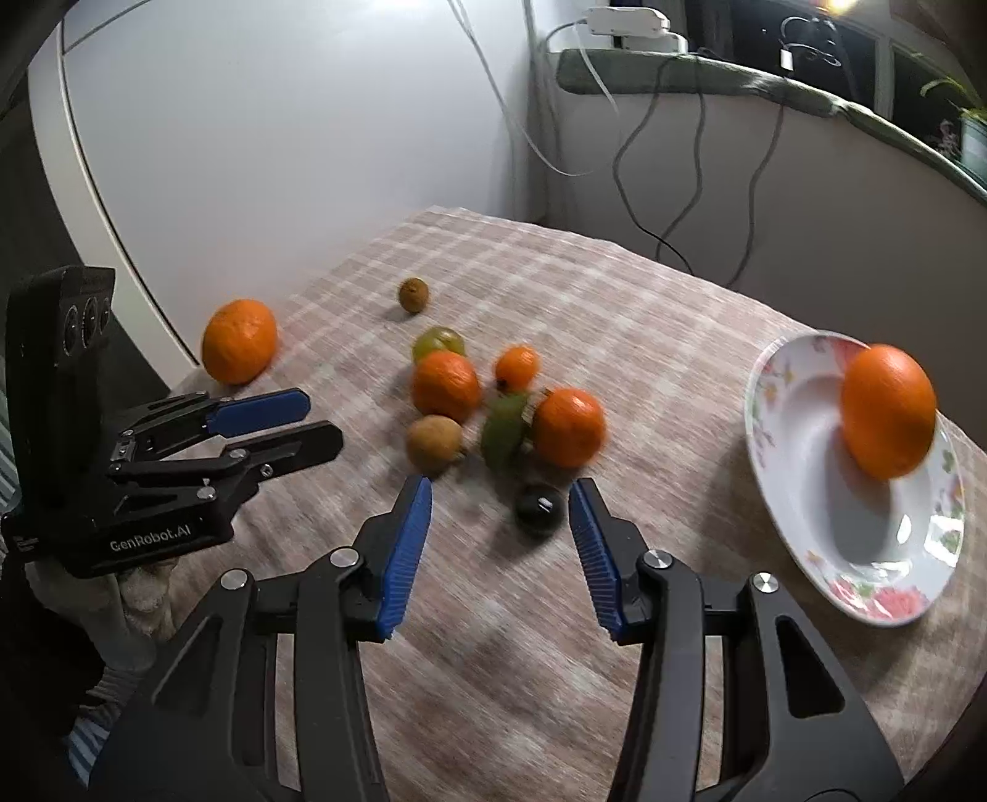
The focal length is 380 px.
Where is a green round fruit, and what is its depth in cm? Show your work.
Pixel: (437, 342)
Opposite edges: (411, 347), (463, 339)
Size in the image = √((463 - 411)² + (347 - 339)²) = 53 px
True size ≈ 3.2 cm
Depth = focal length · true size / size in the image = 380 · 3.2 / 53 = 22.9 cm
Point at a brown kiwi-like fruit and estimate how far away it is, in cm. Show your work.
Pixel: (433, 442)
Opposite edges: (412, 464), (454, 423)
Size in the image = √((454 - 412)² + (464 - 423)²) = 59 px
True size ≈ 3.0 cm
Depth = focal length · true size / size in the image = 380 · 3.0 / 59 = 19.3 cm
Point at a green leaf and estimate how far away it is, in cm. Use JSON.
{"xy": [504, 430], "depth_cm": 17.0}
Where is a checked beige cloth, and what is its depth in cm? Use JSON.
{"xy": [618, 297], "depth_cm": 26.7}
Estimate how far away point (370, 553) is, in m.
0.08
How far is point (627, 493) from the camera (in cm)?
16.9
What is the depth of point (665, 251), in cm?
52.9
